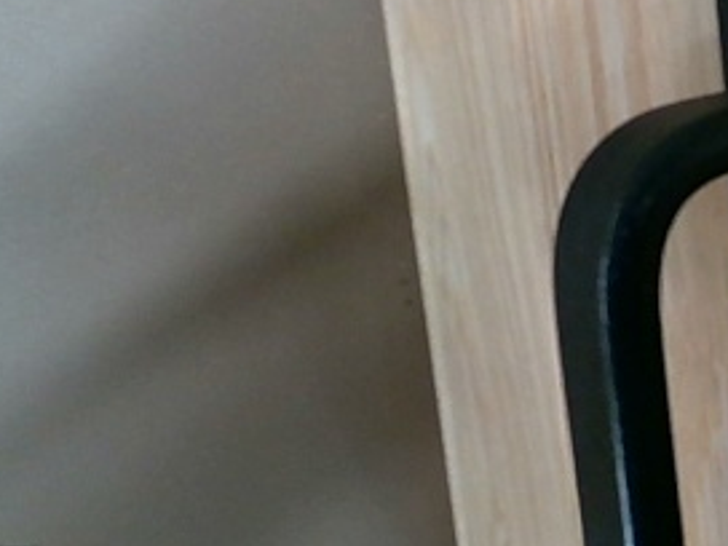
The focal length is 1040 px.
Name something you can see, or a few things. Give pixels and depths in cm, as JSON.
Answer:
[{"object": "handle", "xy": [624, 335], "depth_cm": 11.4}]

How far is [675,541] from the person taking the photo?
11.9cm

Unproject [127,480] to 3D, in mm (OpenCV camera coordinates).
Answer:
(-77, 67, 350)

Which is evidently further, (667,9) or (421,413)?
(421,413)

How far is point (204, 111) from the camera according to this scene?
1.086 feet

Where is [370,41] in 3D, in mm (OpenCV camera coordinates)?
(2, -77, 340)

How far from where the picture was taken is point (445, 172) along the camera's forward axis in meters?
0.299

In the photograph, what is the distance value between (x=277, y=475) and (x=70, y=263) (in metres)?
0.101

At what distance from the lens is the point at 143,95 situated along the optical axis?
325 millimetres

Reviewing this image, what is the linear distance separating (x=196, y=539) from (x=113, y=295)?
8.9 centimetres

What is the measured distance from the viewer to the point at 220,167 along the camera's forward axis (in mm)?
336

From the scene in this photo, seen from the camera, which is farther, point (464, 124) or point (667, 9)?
point (464, 124)

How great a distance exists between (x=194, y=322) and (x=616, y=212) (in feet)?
0.815

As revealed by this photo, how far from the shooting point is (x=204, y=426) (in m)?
0.353

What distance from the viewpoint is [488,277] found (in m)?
0.279

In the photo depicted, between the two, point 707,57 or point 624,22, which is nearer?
point 707,57

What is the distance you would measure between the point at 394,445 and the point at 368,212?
84 millimetres

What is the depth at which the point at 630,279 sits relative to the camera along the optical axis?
0.371 ft
